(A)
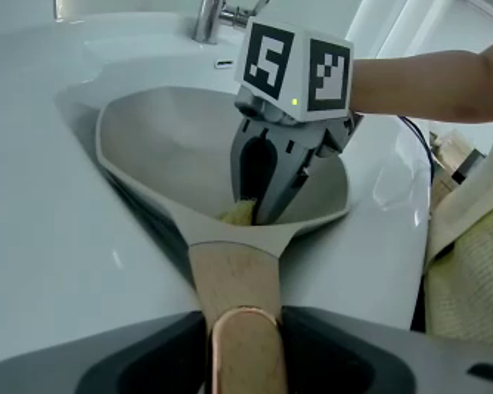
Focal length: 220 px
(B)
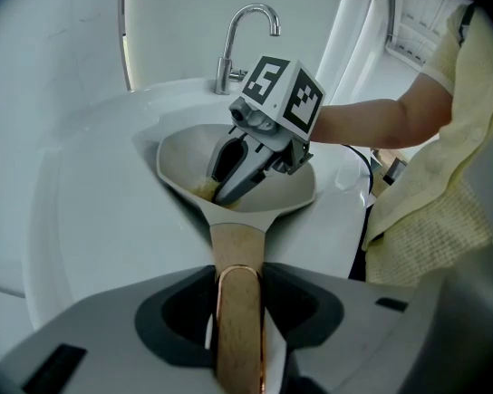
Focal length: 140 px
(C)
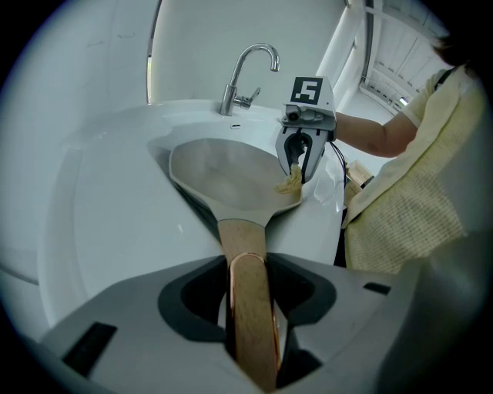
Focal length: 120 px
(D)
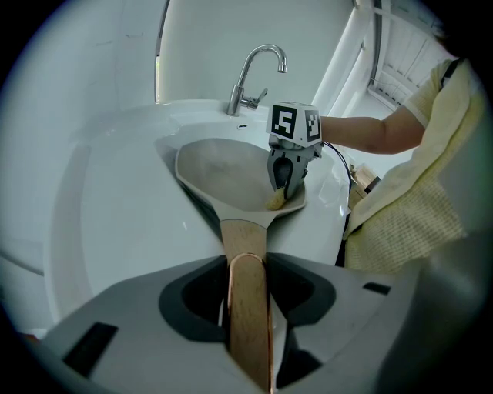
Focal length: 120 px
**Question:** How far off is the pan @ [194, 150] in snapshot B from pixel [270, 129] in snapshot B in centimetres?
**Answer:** around 22.5 centimetres

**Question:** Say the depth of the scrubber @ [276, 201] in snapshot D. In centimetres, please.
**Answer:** around 25.5 centimetres

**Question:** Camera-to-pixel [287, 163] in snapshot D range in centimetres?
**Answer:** around 25.2 centimetres

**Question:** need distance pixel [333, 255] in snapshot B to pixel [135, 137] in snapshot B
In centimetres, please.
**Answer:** around 35.4 centimetres

